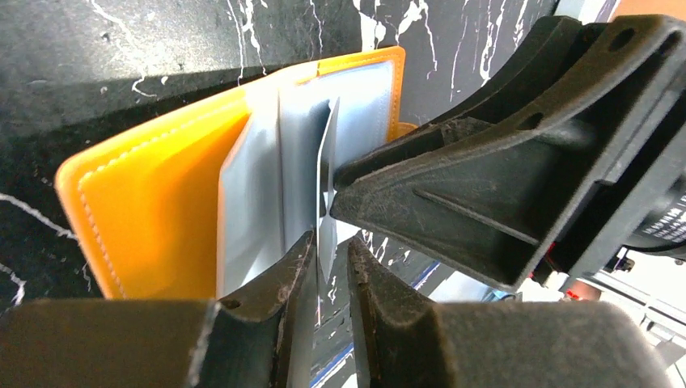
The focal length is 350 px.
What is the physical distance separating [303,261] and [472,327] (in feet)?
0.26

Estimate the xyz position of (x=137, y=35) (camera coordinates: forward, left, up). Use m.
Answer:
(0.092, 0.053, 0.043)

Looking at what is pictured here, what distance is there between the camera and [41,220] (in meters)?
0.10

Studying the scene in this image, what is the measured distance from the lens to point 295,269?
0.324 ft

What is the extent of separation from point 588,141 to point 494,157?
0.093 feet

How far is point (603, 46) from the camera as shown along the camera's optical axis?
11.0cm

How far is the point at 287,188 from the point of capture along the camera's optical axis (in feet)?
0.48

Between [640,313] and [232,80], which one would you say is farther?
[640,313]

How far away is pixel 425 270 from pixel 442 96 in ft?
0.66

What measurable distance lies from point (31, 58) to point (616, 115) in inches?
6.26

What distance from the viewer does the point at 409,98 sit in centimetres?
20.3

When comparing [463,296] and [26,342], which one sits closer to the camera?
[26,342]

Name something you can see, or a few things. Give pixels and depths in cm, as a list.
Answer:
- thin silver-grey credit card (328,162): 15.4 cm

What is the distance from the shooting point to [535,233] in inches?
5.02

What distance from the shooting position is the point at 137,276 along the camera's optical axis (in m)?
0.10

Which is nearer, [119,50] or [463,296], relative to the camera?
[119,50]

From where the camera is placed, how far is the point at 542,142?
0.385 ft

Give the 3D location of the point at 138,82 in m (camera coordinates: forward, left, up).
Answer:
(0.098, 0.056, 0.032)
